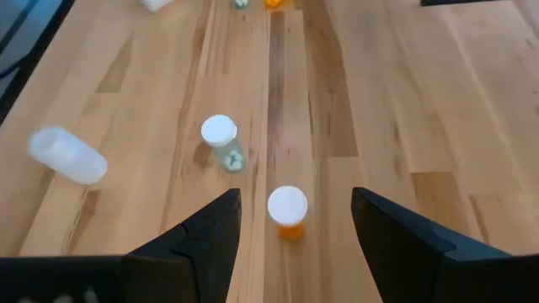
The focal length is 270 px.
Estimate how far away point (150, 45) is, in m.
0.36
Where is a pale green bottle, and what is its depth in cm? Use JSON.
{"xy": [224, 140], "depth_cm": 20.9}
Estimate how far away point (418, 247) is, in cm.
6.5
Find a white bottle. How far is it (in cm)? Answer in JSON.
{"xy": [68, 156], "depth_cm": 23.0}
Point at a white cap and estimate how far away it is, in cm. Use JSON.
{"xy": [287, 209], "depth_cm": 17.9}
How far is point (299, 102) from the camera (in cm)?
29.5
